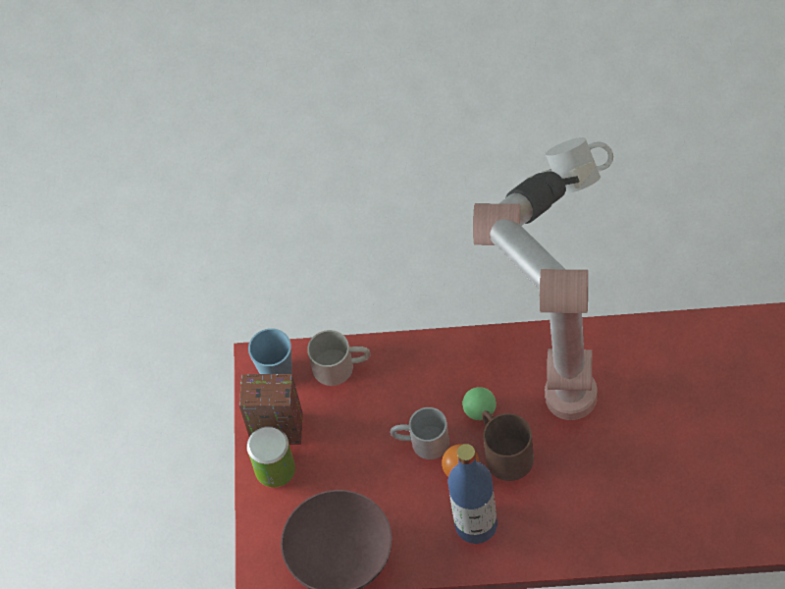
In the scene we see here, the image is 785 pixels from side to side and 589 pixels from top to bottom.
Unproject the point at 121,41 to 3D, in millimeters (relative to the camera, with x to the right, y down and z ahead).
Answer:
(-657, -612, 6022)

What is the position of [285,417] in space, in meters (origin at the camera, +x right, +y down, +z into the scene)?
(-0.192, 0.221, 4.453)

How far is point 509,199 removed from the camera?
4.33 meters

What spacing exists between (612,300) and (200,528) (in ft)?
3.44

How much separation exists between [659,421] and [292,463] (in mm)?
669

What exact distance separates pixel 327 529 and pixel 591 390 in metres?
0.53

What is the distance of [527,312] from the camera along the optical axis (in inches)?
219.06

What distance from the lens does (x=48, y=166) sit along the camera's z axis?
586.6 centimetres

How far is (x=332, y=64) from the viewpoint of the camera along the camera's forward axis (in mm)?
5936

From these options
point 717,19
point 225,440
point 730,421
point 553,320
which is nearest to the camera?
point 553,320

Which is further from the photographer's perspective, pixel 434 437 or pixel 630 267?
pixel 630 267

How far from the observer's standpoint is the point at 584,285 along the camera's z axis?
161.58 inches

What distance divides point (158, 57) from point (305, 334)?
85.7cm

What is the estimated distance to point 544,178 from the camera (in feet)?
14.36

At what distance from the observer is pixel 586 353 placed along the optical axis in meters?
4.43

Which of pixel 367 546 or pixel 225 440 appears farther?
pixel 225 440

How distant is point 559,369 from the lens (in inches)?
173.00
